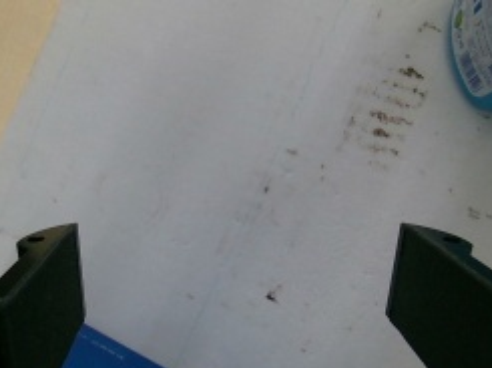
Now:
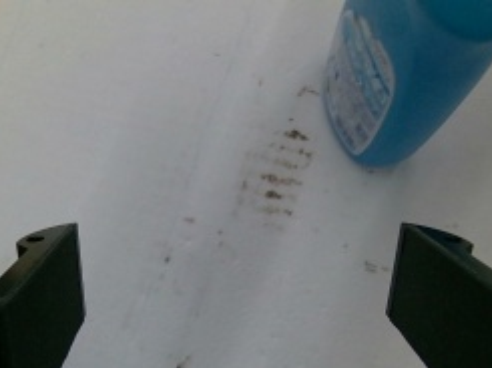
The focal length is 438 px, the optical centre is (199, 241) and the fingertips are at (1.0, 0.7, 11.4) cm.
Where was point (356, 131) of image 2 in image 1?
[489, 70]
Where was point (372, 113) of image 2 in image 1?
out of view
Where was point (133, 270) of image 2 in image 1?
[230, 197]
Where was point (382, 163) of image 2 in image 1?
out of view
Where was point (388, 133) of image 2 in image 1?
out of view
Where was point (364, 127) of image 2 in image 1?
out of view
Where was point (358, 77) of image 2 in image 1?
out of view
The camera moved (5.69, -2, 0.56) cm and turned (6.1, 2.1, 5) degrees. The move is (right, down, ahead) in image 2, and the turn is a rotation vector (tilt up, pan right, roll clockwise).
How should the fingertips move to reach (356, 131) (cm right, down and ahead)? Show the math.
Match in image 1: (489, 70)
Lens distortion: small
With the camera's turn undone = (489, 70) rotated by (-6.1, -2.1, -5) degrees = (443, 103)
Parallax in x = 443 − 356 = 87 px
Pixels from centre = 443 − 199 = 244 px
Depth = (focal length × move right − pixels from centre × move ahead) / parallax = (438 × 5.69 − 244 × 0.56) / 87 = (2492.22 − 136.64) / 87 = 2355.58 / 87 = 27.1 cm
Right of the camera = (x − centre x) × depth / focal length = (356 − 199) × 27.1 / 438 = 9.7 cm
Down from the camera = (y − centre y) × depth / focal length = (131 − 241) × 27.1 / 438 = -6.8 cm
Offset = (right, down, depth) − fingertips = (9.7, -6.8, 27.1) − (1.0, 0.7, 11.4) = (8.7, -7.5, 15.7) cm
Between the fingers? no
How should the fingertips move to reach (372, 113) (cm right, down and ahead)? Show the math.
Match in image 1: out of view, so can't triangulate
Estimated depth ≈ 23.1 cm
Right of the camera = (x − centre x) × depth / focal length = (372 − 199) × 23.1 / 438 = 9.1 cm
Down from the camera = (y − centre y) × depth / focal length = (113 − 241) × 23.1 / 438 = -6.8 cm
Offset = (right, down, depth) − fingertips = (9.1, -6.8, 23.1) − (1.0, 0.7, 11.4) = (8.1, -7.5, 11.7) cm
Between the fingers? no
